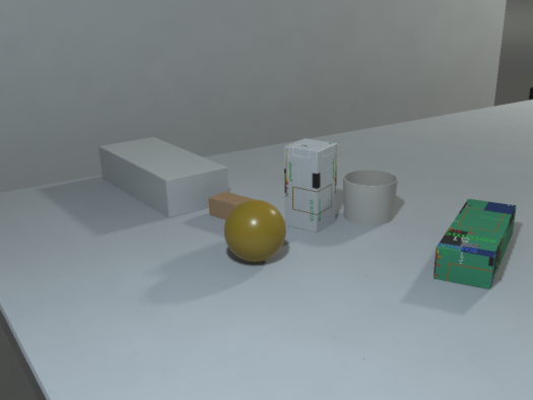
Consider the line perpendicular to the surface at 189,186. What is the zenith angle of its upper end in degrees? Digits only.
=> 90
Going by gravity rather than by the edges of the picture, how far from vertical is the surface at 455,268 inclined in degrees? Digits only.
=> 0
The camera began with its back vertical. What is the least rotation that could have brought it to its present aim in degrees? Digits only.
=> 20
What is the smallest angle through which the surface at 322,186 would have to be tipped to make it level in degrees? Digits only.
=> 90
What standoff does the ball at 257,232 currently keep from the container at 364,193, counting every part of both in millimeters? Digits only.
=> 122
